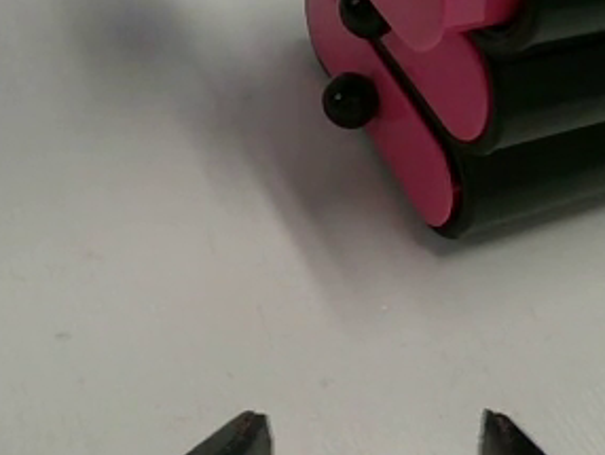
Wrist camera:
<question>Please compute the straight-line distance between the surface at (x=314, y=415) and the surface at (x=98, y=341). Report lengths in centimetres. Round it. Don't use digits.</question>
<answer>eleven centimetres</answer>
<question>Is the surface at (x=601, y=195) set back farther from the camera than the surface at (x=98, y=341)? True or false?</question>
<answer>true</answer>
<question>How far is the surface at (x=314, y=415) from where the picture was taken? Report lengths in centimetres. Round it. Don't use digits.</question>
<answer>thirty-eight centimetres</answer>
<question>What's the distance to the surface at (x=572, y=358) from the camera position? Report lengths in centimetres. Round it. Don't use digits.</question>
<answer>forty-one centimetres</answer>
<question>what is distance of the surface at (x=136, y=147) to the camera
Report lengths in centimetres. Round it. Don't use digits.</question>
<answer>forty-eight centimetres</answer>
